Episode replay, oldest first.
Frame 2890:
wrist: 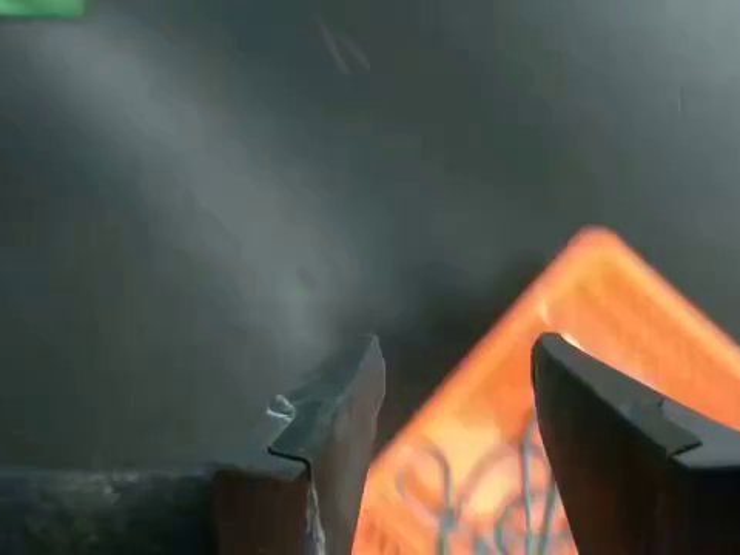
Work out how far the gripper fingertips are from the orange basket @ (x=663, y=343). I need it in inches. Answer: 5.7in
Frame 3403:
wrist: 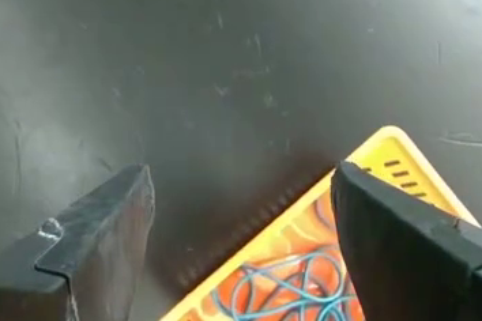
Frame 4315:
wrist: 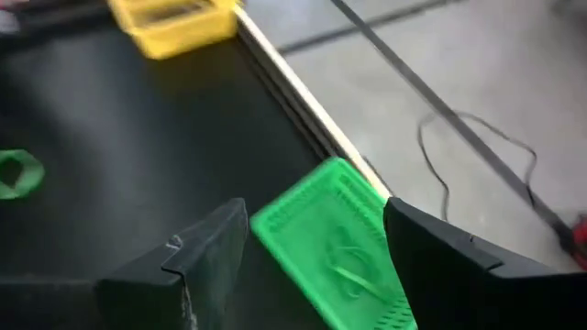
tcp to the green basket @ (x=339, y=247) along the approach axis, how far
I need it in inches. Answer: 6.9in
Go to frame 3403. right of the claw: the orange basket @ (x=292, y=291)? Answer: yep
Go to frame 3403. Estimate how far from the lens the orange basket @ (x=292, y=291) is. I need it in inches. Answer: 10.0in
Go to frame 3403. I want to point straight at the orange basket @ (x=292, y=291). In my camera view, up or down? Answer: down
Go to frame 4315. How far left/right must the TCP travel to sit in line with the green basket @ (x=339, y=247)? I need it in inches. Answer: right 1.6in
